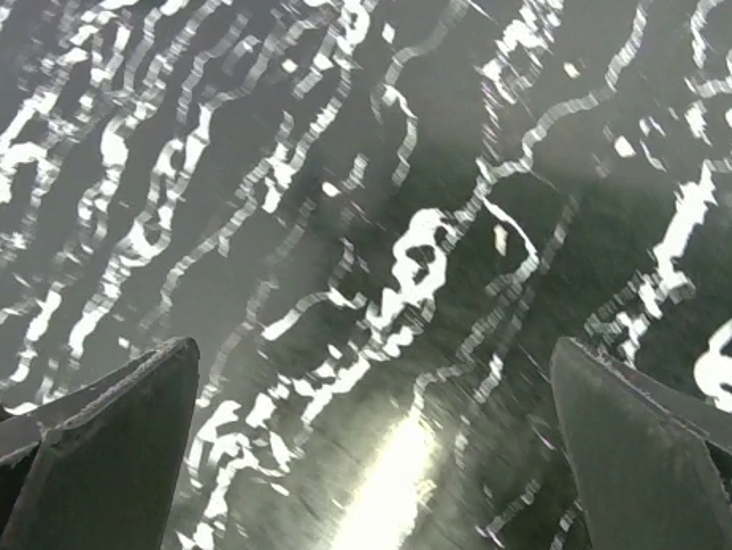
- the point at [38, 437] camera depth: 88 millimeters
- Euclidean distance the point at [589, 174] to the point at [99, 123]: 300 millimeters
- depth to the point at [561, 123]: 275 millimeters
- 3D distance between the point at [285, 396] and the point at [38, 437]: 190 millimeters
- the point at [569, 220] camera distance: 257 millimeters
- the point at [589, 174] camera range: 261 millimeters
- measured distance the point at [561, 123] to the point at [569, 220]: 48 millimeters
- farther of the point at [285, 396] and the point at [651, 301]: The point at [285, 396]
